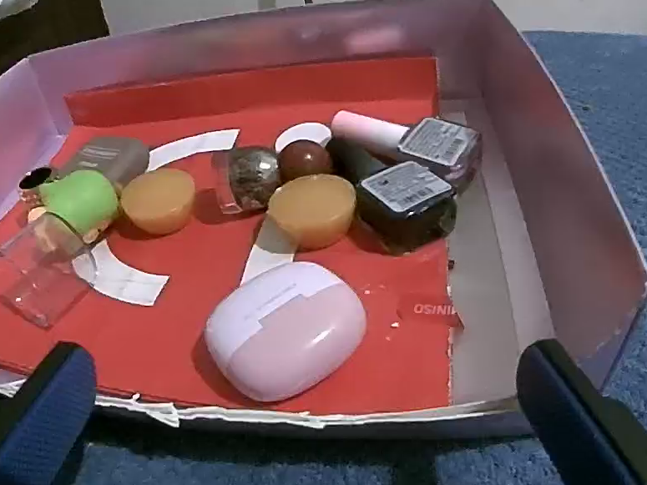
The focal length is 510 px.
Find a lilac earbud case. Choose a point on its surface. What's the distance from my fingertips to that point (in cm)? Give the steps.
Where the fingertips would meet: pixel (308, 339), depth ~ 12.9 cm
Lilac earbud case: pixel (285, 328), depth ~ 15.6 cm
Forward = object depth - fingertip depth = 15.6 - 12.9 = 2.7 cm
Right of the fingertips ~ -0.7 cm
Down from the fingertips ~ 0.4 cm
Straight-line distance = sqrt(forward**2 + right**2 + down**2) = sqrt(2.7**2 + (-0.7)**2 + 0.4**2) = 2.8 cm
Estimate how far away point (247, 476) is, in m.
0.142
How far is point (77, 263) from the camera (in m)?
0.212
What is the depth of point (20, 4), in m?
0.988
